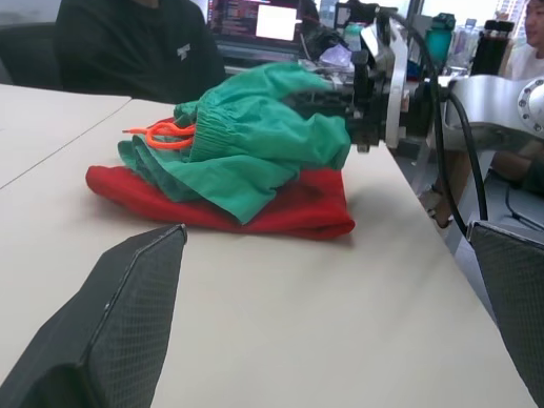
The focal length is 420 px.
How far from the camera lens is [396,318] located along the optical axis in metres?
0.26

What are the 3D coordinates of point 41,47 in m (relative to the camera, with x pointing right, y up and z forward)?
(-0.509, 0.345, 0.913)

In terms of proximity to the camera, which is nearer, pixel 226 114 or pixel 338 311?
pixel 338 311

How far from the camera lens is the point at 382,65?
0.34 metres

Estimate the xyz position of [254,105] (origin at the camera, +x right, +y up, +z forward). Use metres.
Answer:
(-0.016, 0.089, 0.374)

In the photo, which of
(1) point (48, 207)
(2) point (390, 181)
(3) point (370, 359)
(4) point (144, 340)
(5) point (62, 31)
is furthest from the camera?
(5) point (62, 31)

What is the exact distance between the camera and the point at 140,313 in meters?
0.07

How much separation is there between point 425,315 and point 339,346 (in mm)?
72

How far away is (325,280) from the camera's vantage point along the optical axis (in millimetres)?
291

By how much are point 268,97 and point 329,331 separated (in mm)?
234

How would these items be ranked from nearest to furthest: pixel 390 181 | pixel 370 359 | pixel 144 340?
pixel 144 340 → pixel 370 359 → pixel 390 181

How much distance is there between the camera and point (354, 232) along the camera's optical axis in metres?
0.36

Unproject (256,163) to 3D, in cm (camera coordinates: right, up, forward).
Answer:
(-1.3, 3.3, 33.6)

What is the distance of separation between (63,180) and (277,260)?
0.706 feet

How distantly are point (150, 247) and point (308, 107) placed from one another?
328mm

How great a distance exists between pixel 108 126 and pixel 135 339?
511 millimetres

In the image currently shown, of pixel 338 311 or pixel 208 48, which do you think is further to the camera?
pixel 208 48

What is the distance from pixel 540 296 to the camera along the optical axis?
0.243 ft

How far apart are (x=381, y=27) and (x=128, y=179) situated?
0.25 m

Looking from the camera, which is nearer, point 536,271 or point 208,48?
point 536,271

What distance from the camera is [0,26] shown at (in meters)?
0.88

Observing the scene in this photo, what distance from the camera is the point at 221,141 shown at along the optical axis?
344 mm

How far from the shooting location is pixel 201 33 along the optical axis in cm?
101.2
